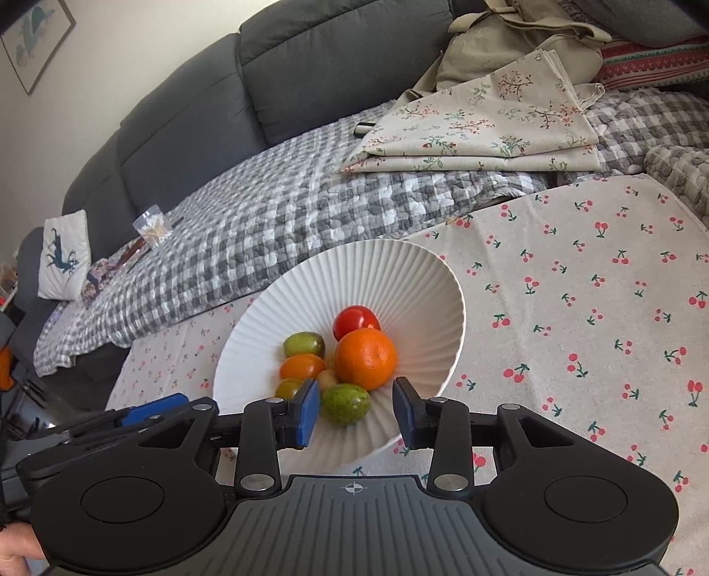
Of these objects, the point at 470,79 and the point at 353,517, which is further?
the point at 470,79

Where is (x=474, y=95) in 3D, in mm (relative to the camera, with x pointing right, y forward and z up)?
(171, 383, 304)

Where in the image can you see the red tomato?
(356, 321)

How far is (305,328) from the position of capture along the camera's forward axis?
299 millimetres

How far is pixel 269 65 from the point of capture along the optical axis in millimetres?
672

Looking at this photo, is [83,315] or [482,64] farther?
[83,315]

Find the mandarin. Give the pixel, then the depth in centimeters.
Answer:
(364, 359), 20.6 centimeters

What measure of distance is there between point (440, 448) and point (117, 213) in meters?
1.334

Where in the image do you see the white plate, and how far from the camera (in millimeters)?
(412,275), 259 millimeters

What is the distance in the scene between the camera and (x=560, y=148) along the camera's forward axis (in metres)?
0.266

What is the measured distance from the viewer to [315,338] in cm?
26.9

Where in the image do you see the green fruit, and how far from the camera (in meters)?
(345, 403), 0.192 meters

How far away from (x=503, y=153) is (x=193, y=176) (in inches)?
34.02

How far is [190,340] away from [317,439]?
0.294 m

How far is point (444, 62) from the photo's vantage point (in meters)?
0.485

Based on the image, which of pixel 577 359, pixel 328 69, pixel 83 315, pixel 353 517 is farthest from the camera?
pixel 83 315

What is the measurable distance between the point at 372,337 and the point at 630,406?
0.174 m

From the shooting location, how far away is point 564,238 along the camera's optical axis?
237 millimetres

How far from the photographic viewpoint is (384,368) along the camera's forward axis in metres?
0.208

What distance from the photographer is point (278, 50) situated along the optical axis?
2.129 feet

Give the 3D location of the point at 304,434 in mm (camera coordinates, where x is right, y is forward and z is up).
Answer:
(-15, 94, -39)
